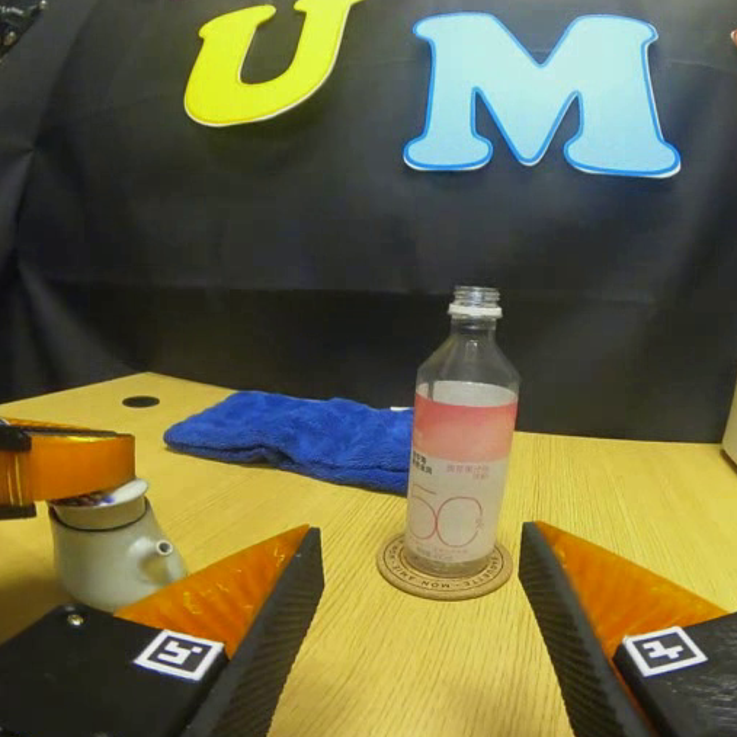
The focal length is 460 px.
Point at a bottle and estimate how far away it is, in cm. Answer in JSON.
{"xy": [464, 377], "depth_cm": 24.2}
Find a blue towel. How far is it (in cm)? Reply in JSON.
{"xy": [335, 442], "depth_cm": 43.7}
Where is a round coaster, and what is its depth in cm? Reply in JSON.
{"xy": [412, 580], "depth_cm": 24.9}
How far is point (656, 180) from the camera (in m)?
0.491
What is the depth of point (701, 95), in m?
0.450
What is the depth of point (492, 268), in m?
0.563
